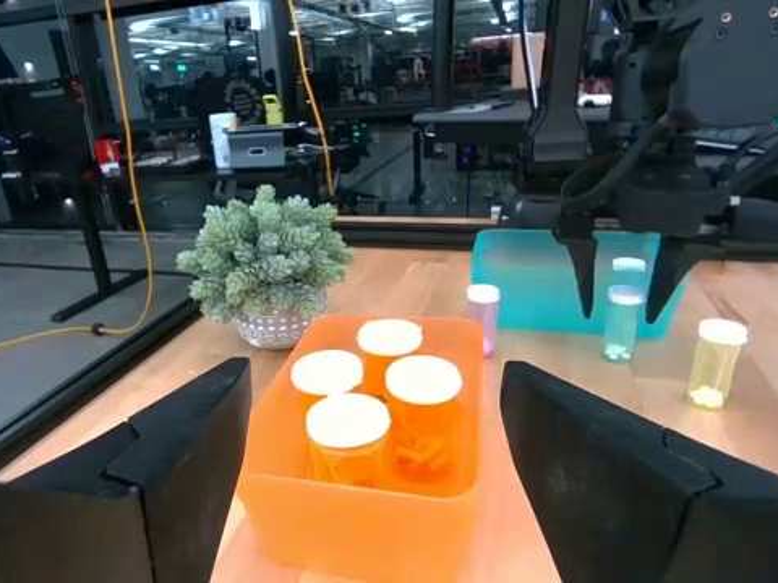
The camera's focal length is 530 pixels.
### tool tip to the orange bin near (386, 533), in tool frame
Answer in millimetres. Use signs: + is right and down and forward.
(15, 134, 98)

### Tell me the sideways offset of the white cap near (347, 418) relative to the end effector. Answer in millimetres. Positive means right.
-2

### Ignoring left-right and up-down, how far ahead of the fingers along the tool axis is the white cap near (347, 418)? Answer in millimetres.
150

